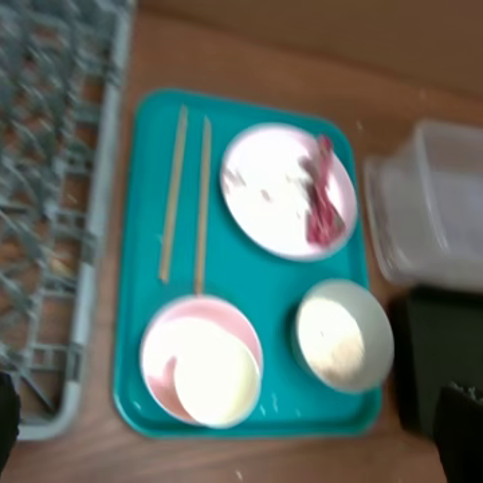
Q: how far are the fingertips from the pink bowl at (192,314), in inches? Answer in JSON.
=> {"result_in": 13.7}
